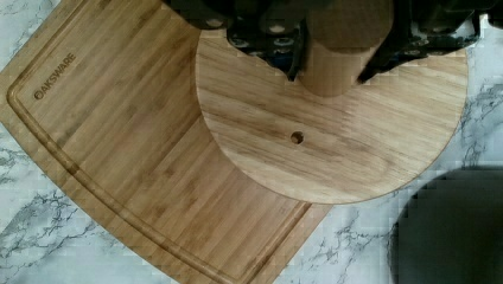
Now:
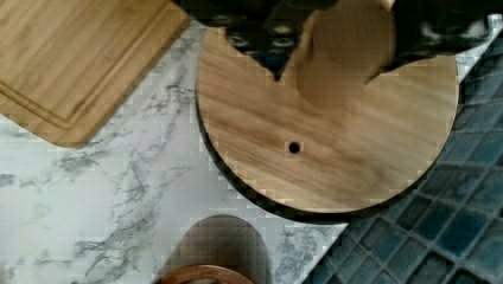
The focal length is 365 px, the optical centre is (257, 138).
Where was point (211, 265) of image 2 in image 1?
out of view
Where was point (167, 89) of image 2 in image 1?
[337, 235]
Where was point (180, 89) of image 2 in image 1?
[351, 235]
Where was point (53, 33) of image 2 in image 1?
[221, 184]
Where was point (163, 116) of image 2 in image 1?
[332, 266]
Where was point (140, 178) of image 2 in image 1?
out of view
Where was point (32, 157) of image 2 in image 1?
out of view
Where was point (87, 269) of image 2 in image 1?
out of view
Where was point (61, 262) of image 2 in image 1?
out of view
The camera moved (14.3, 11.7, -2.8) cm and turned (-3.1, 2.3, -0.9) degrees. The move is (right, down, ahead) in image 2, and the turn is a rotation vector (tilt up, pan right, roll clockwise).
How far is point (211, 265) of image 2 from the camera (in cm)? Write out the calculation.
Match in image 1: out of view, so can't triangulate
Depth ≈ 21.3 cm
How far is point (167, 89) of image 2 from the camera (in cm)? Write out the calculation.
Match in image 1: (337, 235)
Lens distortion: small
With the camera's turn undone = (337, 235) rotated by (3.1, -2.3, 0.9) degrees = (320, 215)
Parallax in x = 320 - 167 = 153 px
Pixels from centre = 320 - 257 = 63 px
Depth = (focal length * move right - pixels from centre * move ahead) / parallax = (365 * 14.3 - 63 * (-2.8)) / 153 = (5219.5 - (-176.4)) / 153 = 5395.9 / 153 = 35.3 cm
